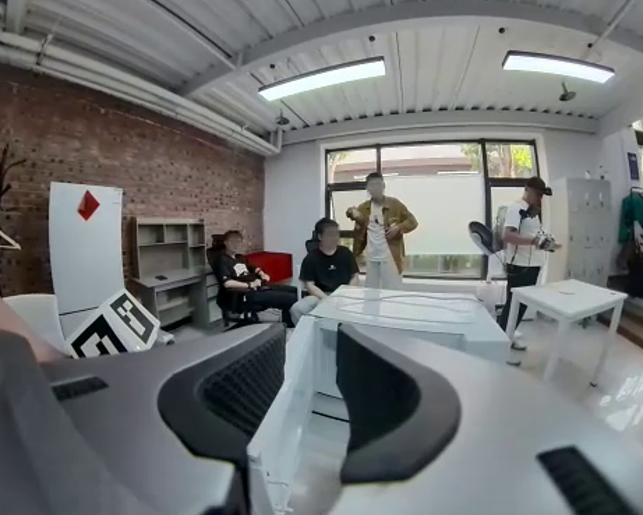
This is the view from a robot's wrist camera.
Input: Check the photo: how much farther is the surface at (276, 129) than the surface at (440, 62)?
(A) 126 centimeters
(B) 183 centimeters
Output: B
Input: Check the photo: how much farther is the surface at (283, 211) than the surface at (470, 201)?
(A) 156 centimeters
(B) 447 centimeters
(C) 92 centimeters
(D) 264 centimeters
Output: C
Input: Check the photo: how much farther is the surface at (286, 163) than the surface at (494, 183)?
(A) 20 centimeters
(B) 206 centimeters
(C) 95 centimeters
(D) 44 centimeters
Output: C
Input: How far apart are the surface at (440, 62) and the surface at (237, 318) in real space, point to point?
(A) 216 centimeters
(B) 373 centimeters
Output: B
Input: what depth is the surface at (237, 318) at
(A) 251 centimeters
(B) 121 centimeters
(C) 59 centimeters
(D) 520 centimeters
Output: A
